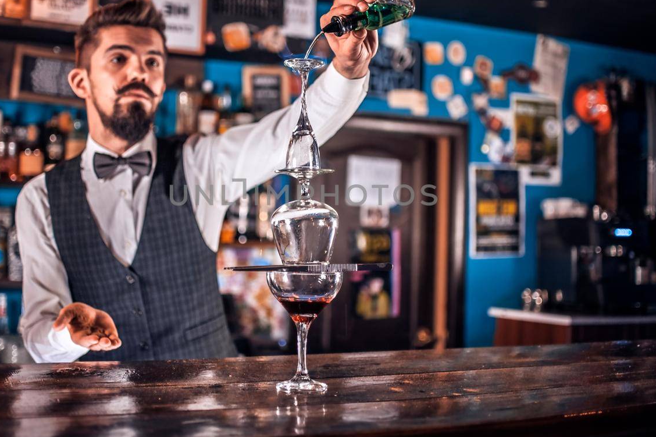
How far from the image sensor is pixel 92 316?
1571 millimetres

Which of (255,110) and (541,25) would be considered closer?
(255,110)

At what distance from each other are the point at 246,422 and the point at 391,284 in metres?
3.99

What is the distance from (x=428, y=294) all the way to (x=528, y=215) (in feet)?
2.95

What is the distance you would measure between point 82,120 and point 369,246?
78.8 inches

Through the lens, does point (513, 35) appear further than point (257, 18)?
Yes

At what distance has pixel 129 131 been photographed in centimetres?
240

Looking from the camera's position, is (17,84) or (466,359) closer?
(466,359)

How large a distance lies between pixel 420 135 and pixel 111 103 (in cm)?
292

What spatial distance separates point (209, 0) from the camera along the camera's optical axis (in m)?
3.80

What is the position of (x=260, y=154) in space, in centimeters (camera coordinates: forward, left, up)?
(227, 21, 20)

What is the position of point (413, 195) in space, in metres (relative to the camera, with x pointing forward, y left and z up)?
(5.05, -0.57, 0.15)

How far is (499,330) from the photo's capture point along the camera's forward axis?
4.94m

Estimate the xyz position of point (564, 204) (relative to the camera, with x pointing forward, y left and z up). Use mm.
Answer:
(5123, -1598, 96)

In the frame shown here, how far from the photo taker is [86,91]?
2436mm

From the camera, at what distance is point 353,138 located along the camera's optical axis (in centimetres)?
473

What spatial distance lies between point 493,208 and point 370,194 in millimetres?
893

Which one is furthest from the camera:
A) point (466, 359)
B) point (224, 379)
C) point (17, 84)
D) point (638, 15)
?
point (638, 15)

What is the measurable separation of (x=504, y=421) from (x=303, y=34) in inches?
129

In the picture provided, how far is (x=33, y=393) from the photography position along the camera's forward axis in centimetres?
120

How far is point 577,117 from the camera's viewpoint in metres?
5.45

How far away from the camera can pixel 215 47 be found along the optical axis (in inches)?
150

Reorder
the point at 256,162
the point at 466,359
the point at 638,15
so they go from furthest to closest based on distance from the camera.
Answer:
the point at 638,15
the point at 256,162
the point at 466,359
